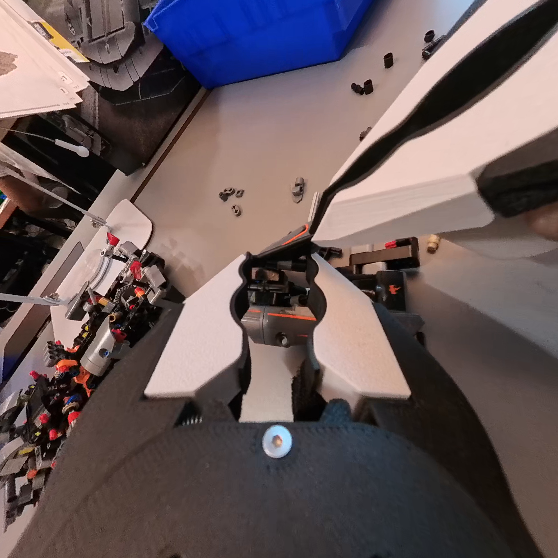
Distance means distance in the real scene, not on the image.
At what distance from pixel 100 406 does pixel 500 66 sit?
0.13 m

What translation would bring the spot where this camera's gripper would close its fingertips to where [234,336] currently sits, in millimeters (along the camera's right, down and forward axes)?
(-15, 35, -73)

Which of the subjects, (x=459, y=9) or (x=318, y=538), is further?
(x=459, y=9)

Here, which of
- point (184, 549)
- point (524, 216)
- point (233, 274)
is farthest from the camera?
point (233, 274)

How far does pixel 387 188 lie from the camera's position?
0.06 meters

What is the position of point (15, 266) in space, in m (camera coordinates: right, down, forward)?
(-1.993, -0.093, 1.769)

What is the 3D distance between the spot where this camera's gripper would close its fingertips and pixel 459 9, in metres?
0.26

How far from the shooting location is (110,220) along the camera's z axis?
0.40 metres

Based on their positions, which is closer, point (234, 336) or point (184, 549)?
point (184, 549)

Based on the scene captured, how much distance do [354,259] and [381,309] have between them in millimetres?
64

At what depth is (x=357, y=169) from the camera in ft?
0.27

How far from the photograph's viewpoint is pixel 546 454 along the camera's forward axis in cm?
9.4

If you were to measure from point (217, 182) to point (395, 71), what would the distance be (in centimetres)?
20.4

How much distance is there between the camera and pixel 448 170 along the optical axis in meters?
0.05

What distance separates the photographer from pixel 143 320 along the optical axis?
0.771 ft

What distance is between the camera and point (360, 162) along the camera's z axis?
8.1 cm

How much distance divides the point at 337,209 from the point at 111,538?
9.3 cm

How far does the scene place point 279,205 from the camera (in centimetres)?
21.9

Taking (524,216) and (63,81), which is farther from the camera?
(63,81)

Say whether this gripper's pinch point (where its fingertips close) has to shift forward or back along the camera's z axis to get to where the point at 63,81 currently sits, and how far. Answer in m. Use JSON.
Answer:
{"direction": "forward", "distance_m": 0.084}

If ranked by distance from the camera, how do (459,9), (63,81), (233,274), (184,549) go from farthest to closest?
(63,81), (459,9), (233,274), (184,549)

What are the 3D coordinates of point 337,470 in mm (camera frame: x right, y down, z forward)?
(11, 37, 45)

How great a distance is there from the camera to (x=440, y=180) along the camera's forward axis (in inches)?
2.00

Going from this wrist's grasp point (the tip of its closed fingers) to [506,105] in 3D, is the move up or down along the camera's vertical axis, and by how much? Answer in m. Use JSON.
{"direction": "up", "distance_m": 0.018}

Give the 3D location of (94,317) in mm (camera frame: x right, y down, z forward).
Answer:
(-187, 39, 237)

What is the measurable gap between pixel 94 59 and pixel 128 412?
1.585ft

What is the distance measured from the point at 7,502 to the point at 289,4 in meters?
0.52
